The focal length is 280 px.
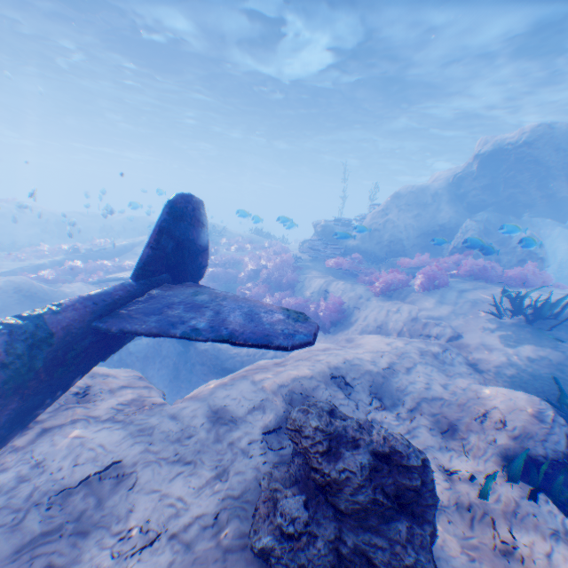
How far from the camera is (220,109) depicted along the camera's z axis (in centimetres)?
2444

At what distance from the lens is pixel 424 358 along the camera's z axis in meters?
6.11

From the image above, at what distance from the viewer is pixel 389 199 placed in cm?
1542

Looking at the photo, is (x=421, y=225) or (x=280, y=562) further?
(x=421, y=225)

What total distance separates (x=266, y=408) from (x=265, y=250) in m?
15.3

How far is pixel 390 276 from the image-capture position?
10.6 m

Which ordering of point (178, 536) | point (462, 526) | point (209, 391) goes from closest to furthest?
point (178, 536), point (462, 526), point (209, 391)

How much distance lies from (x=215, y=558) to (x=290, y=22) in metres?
18.3

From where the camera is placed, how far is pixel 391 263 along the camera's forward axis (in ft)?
43.3

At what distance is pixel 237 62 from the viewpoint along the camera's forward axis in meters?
17.1

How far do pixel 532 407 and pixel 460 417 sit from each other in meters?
0.99

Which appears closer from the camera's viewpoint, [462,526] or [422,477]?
[422,477]

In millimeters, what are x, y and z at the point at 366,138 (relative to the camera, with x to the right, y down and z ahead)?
(8098, -14402, 28016)

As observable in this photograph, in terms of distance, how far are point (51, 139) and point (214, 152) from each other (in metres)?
24.3

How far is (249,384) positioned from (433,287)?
25.7 ft

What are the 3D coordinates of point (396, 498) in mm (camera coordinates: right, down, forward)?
(970, 1851, 2453)

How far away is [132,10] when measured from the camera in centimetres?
1355

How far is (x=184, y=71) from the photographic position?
1870 cm

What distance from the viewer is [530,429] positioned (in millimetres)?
3986

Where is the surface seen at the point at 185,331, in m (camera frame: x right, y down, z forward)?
(-1.14, 0.55, 3.31)

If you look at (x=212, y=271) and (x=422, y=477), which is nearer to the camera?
(x=422, y=477)

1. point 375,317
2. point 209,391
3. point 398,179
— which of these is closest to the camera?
point 209,391

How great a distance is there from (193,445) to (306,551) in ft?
5.59
